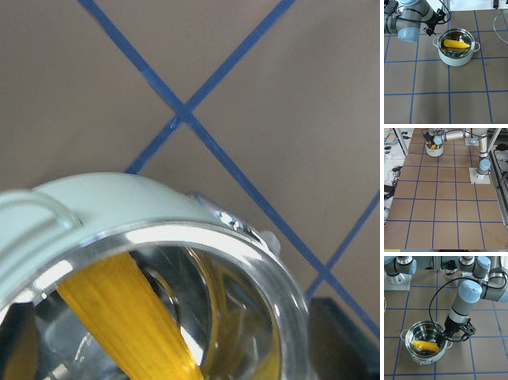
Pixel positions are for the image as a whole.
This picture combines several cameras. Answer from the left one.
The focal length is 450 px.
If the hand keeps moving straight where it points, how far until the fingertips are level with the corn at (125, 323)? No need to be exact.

In the pointing direction, the distance still to close between the jaws and the corn at (125, 323) is 11 centimeters.

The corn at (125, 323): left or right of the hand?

From the hand's current position, the corn at (125, 323) is to the left.

